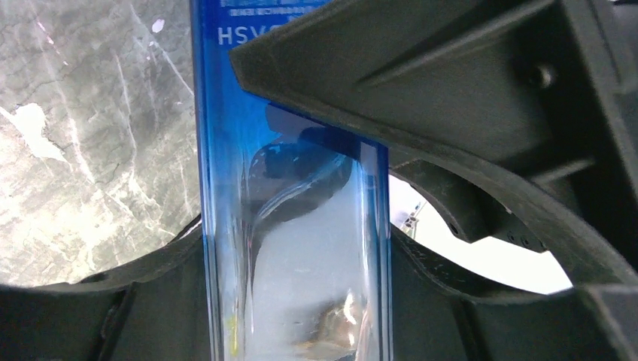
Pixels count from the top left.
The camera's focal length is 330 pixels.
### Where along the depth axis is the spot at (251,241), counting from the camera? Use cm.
Looks like 9.5 cm.

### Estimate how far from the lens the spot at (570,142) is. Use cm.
About 8.0 cm from the camera.

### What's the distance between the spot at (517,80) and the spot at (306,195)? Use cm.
About 6.4 cm.

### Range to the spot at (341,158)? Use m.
Looks like 0.096 m.

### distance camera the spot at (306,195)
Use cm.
9.6 cm.

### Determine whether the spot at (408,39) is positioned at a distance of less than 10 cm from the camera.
yes

